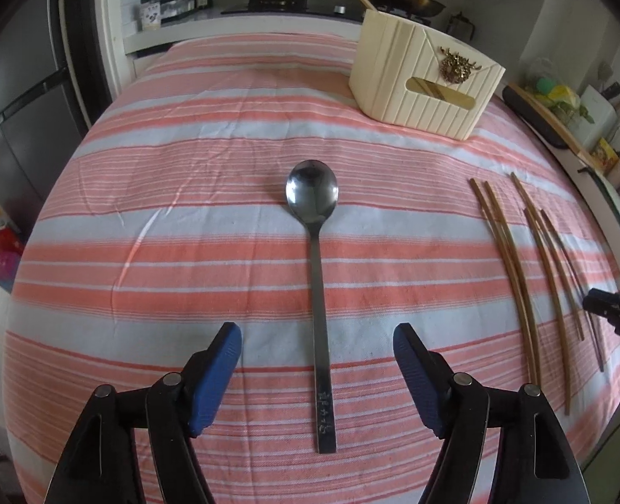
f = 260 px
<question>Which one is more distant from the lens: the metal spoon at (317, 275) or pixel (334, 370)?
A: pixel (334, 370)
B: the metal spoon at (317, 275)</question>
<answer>B</answer>
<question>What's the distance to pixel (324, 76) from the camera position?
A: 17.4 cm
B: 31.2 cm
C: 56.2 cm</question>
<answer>B</answer>
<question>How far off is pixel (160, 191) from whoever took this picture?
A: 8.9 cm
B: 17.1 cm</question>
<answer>B</answer>
